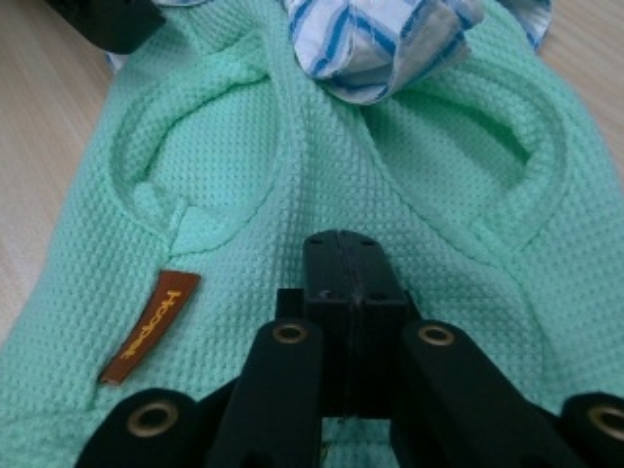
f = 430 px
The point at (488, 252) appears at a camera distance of 4 inches.
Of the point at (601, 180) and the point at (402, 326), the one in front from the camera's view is the point at (402, 326).
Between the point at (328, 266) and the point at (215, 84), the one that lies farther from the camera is the point at (215, 84).
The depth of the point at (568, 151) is 4 inches.
